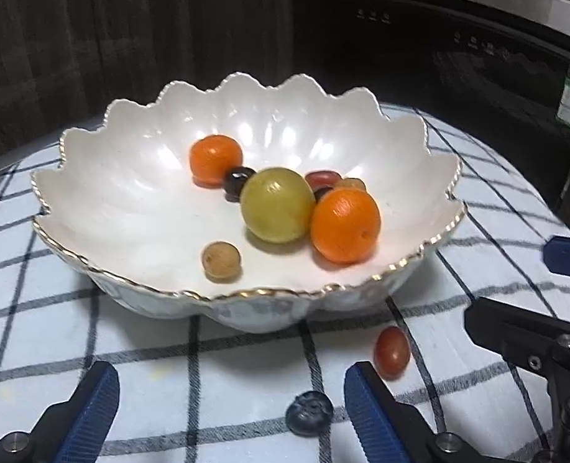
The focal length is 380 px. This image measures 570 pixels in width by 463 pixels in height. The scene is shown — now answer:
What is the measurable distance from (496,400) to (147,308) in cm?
18.7

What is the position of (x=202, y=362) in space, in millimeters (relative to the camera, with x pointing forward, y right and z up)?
(188, -42, -68)

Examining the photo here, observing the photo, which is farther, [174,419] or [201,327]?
[201,327]

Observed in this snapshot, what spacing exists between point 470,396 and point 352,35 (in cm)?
64.5

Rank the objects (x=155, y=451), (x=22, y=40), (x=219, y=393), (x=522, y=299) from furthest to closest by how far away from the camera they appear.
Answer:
(x=22, y=40) > (x=522, y=299) > (x=219, y=393) > (x=155, y=451)

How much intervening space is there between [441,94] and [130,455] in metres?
0.636

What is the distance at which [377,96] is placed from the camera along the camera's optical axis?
2.191 ft

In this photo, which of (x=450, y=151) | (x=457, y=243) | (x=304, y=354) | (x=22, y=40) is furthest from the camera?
(x=22, y=40)

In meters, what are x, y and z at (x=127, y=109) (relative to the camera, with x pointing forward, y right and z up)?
(0.305, -0.135, 0.111)

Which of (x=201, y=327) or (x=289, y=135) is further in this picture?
(x=289, y=135)

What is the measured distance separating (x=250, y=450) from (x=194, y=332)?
0.077m

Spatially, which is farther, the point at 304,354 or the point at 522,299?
the point at 522,299

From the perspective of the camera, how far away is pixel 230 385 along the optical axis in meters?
0.178

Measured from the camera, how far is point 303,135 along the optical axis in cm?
34.4

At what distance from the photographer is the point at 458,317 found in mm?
218

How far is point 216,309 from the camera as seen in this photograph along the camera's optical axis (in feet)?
0.488

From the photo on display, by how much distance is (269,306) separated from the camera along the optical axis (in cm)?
14.3

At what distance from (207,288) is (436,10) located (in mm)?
554

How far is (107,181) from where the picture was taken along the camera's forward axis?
27.5cm

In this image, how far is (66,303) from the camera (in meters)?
0.209

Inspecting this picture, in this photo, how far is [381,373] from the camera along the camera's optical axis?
0.183 metres

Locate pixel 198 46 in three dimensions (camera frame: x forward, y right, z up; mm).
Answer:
(654, -152, 355)

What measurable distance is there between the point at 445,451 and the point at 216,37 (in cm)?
75.2
